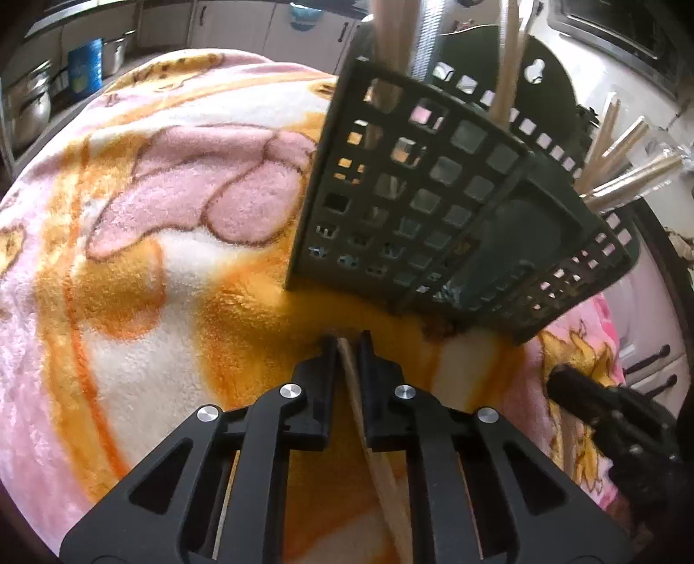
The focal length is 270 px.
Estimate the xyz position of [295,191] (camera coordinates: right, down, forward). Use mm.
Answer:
(-34, -57, 169)

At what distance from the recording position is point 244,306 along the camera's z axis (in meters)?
0.116

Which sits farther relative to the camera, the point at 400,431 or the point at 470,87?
the point at 470,87

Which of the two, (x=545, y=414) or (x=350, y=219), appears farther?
(x=545, y=414)

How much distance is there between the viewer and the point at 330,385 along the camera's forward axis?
8.7cm

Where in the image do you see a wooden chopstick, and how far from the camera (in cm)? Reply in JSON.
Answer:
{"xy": [377, 460], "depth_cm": 9.5}

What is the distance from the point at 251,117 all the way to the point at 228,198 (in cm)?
11.7

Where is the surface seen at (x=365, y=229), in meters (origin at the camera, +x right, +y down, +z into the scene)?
(0.007, -0.018, 0.102)

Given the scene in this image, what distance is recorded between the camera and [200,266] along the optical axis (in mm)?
118

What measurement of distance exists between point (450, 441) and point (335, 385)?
0.210 ft

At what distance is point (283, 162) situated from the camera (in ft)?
0.589

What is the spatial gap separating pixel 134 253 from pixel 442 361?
0.176 meters

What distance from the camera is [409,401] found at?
0.073 metres

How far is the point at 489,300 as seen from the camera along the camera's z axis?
13.3cm

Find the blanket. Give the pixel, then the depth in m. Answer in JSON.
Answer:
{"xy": [142, 243], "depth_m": 0.112}

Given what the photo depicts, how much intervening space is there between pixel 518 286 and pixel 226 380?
0.477 feet

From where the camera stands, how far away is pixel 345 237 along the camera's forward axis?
4.16 inches

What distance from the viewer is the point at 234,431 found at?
0.064 metres

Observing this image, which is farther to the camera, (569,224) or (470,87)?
(470,87)
